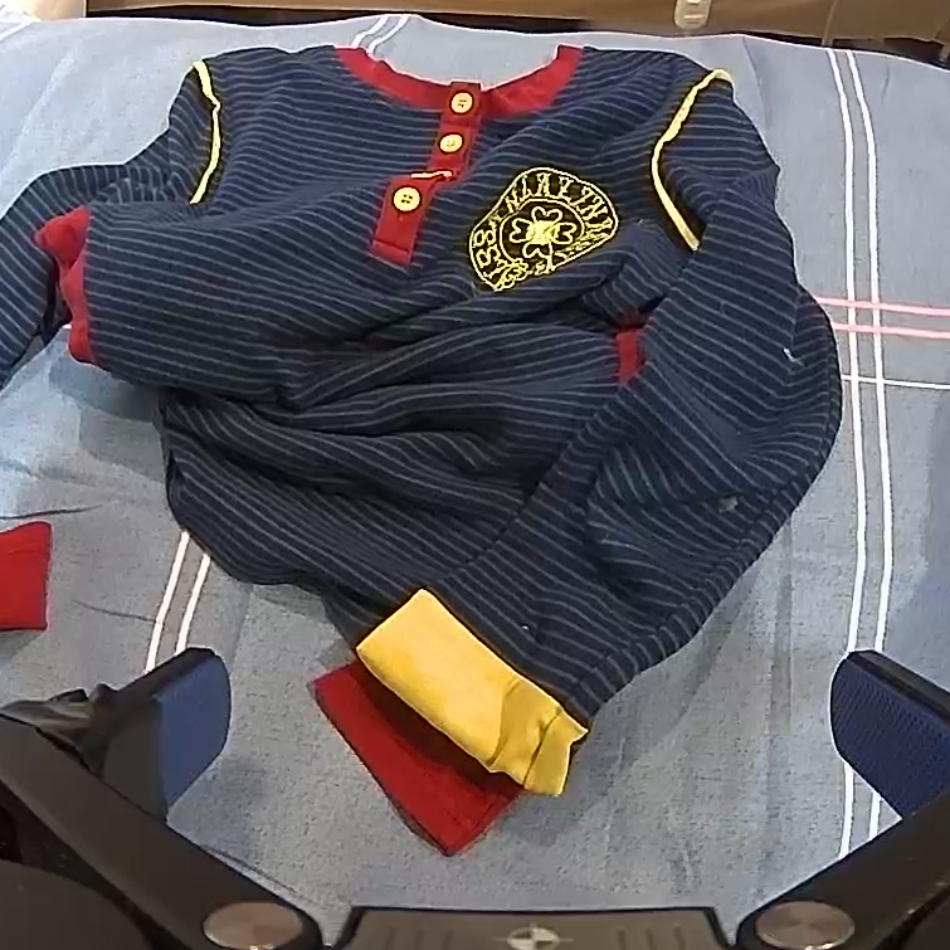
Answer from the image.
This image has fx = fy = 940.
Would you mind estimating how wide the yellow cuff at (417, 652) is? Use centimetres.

about 3.5 cm

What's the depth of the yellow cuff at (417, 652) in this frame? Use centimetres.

about 33.5 cm

